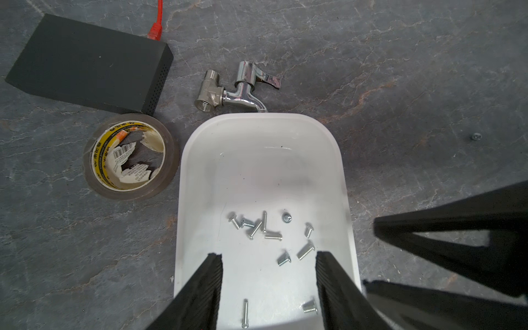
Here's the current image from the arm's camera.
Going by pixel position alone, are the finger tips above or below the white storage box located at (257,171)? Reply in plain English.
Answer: The finger tips appear below the white storage box located at (257,171) in the image.
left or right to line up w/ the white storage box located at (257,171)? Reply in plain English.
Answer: For the white storage box located at (257,171), it's left.
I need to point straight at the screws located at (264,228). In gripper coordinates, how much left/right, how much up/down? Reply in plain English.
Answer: The sideways and vertical offset from the gripper's axis to the screws located at (264,228) is 0.2 cm to the left and 8.5 cm down.
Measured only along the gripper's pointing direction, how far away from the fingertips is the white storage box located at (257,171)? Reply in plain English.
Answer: 15.0 cm from the fingertips.
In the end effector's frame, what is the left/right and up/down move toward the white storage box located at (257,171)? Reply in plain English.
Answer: The alignment correction needed for the white storage box located at (257,171) in gripper coordinates is 1.1 cm to the left and 3.5 cm down.
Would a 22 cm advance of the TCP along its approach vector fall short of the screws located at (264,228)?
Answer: No.
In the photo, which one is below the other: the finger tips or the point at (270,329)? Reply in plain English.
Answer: In the photo, the point at (270,329) is below the finger tips.
